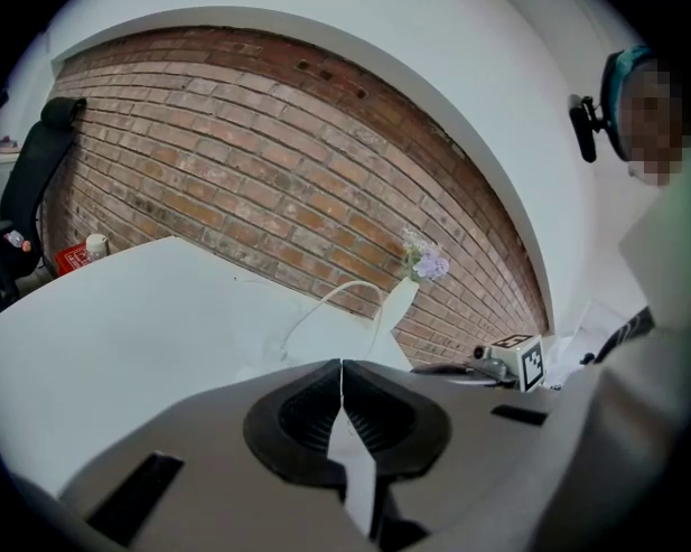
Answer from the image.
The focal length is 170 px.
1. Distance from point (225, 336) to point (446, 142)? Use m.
0.806 meters.
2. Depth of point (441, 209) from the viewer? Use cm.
52.5 centimeters.
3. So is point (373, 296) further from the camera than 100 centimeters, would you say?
No.
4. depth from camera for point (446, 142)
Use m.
0.442 meters.
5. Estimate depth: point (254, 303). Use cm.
35.8 centimeters.
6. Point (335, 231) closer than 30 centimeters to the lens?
No.
